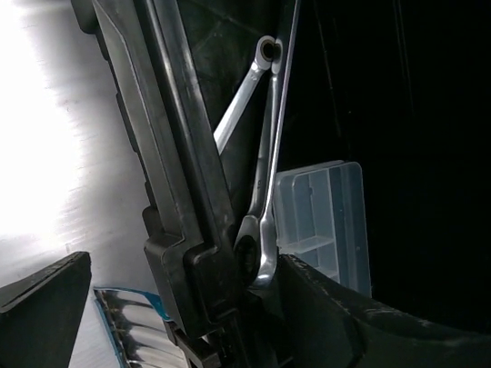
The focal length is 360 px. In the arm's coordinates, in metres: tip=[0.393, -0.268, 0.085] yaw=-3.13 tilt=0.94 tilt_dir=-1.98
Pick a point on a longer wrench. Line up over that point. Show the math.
Longer wrench: at (263, 54)
Where the gripper would land: (182, 261)
Error right in the picture ≈ 0.081 m
Error up in the picture ≈ 0.117 m
Picture right, in the arm's axes = (cos(yaw), sin(yaw)) = (cos(-3.13), sin(-3.13)) = (-1.000, -0.012)
Picture up, in the arm's axes = (-sin(yaw), cos(yaw)) = (0.012, -1.000)
Move = error right × picture right + error up × picture up = 0.081 × (-1.000, -0.012) + 0.117 × (0.012, -1.000) = (-0.080, -0.118) m
Goal = tip + move = (0.393, -0.268) + (-0.080, -0.118) = (0.313, -0.386) m
Distance to move = √((-0.080)² + (-0.118)²) = 0.143 m
Lined up before moving (within 0.02 m)? 0.143 ≥ 0.02, so no
